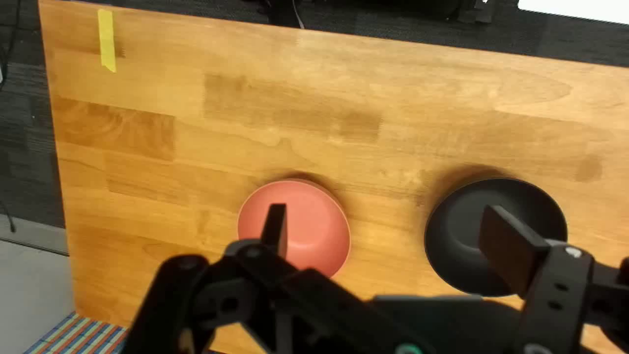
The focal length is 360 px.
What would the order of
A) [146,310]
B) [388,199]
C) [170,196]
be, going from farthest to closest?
[170,196] → [388,199] → [146,310]

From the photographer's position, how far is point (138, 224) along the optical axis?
0.655 metres

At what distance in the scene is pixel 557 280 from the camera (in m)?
0.095

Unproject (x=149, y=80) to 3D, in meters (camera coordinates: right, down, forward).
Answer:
(-0.260, -0.153, 0.565)

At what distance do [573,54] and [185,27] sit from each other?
1.140m

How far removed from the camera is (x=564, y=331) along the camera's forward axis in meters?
0.075

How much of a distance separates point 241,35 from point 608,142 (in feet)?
1.677

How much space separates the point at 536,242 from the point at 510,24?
47.82 inches

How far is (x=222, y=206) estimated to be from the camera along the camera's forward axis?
0.608 metres

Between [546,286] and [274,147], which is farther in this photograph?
[274,147]

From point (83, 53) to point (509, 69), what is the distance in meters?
0.629

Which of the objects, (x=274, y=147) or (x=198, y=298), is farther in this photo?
(x=274, y=147)

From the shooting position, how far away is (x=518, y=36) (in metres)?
1.111

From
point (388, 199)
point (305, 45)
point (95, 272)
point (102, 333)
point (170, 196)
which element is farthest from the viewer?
point (102, 333)

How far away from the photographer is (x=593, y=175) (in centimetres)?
48.0

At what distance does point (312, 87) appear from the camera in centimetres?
51.9

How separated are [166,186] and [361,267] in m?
0.358

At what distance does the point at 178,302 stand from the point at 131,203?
24.66 inches

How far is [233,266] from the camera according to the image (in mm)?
113

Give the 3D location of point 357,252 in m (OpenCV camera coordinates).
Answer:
(0.067, 0.121, 0.585)

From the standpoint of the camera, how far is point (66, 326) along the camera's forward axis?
1057mm

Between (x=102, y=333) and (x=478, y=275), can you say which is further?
(x=102, y=333)

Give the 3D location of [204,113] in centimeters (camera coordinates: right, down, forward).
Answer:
(-17.5, -10.2, 56.4)
